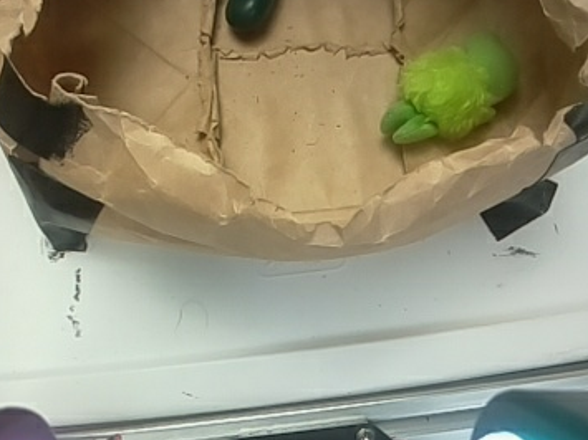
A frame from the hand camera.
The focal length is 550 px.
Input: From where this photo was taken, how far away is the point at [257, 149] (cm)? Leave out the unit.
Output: 30.0
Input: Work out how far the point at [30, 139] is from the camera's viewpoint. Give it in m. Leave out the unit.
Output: 0.172
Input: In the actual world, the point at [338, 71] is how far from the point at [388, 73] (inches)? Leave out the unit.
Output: 1.1
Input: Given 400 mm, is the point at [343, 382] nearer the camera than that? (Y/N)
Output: Y
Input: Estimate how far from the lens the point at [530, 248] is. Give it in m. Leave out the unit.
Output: 0.309
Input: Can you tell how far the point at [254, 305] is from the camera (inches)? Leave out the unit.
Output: 11.6
